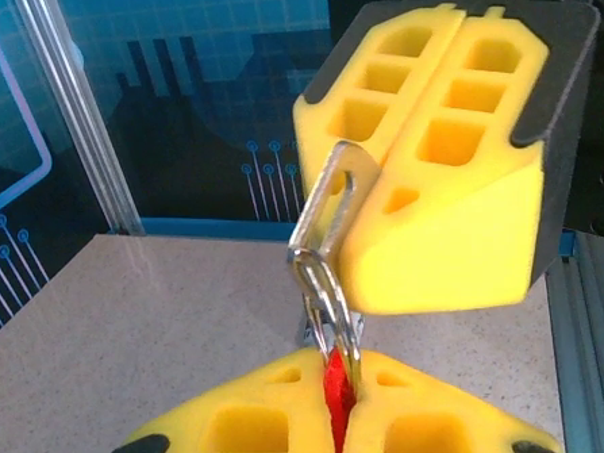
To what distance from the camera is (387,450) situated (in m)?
0.073

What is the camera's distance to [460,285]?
0.296ft

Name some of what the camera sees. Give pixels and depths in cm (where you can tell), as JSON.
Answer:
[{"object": "wire keyring", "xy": [330, 302]}, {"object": "thin grey metal key", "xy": [334, 191], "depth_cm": 8.6}]

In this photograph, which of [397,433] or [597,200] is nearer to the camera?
[397,433]

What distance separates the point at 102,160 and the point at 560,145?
866 mm

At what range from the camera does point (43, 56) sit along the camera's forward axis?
0.764m

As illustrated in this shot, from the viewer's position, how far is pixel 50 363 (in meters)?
0.671

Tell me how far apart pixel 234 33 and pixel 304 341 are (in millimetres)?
407

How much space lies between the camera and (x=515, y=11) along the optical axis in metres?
0.102

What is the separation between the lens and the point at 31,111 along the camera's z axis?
2.507 ft

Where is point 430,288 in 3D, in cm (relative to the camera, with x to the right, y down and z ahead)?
(2.2, 1.0, 8.9)

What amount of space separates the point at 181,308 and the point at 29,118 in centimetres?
35.4

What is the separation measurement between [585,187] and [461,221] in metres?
0.071

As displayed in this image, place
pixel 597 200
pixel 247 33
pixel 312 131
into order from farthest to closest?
1. pixel 247 33
2. pixel 597 200
3. pixel 312 131

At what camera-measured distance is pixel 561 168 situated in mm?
93

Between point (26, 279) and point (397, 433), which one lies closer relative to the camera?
point (397, 433)

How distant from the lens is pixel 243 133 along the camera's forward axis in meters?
0.779

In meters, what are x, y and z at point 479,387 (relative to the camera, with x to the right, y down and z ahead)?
(0.178, 0.160, 0.527)
